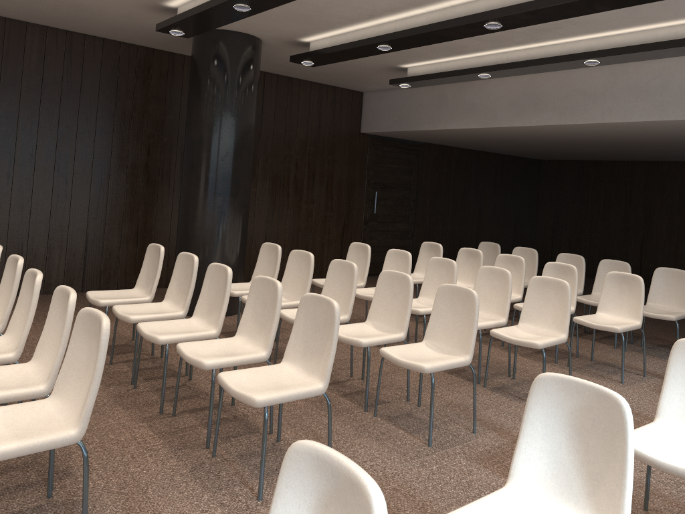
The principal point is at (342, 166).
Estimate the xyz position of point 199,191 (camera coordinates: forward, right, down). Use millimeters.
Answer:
(6409, -1561, 277)

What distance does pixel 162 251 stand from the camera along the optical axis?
198 inches

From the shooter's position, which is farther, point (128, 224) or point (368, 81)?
point (368, 81)

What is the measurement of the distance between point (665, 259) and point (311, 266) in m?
8.73

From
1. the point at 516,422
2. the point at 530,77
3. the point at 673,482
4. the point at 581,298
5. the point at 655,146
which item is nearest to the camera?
the point at 673,482

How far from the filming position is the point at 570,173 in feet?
42.0

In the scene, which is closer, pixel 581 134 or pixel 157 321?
pixel 157 321

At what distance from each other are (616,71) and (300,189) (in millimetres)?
4780

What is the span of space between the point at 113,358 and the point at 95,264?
9.24 feet

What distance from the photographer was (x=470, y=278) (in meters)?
6.93

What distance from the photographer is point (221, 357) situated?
3.45m

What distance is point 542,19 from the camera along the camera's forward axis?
14.9 feet

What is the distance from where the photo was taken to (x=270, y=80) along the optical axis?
8.83m

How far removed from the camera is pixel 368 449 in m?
3.43

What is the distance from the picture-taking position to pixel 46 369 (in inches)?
117

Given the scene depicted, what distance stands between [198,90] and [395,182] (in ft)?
16.2

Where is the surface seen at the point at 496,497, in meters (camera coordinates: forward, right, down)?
(2.06, 0.54, 1.16)

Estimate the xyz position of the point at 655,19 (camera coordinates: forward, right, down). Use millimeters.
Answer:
(5052, 2700, -1269)

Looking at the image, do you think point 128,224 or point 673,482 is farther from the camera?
point 128,224

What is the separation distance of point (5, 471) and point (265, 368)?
4.42 ft

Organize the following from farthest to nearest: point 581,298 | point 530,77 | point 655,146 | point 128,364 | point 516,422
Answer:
point 655,146 > point 530,77 > point 581,298 > point 128,364 > point 516,422

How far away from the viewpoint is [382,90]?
9.62 m

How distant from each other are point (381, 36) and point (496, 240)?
26.0ft
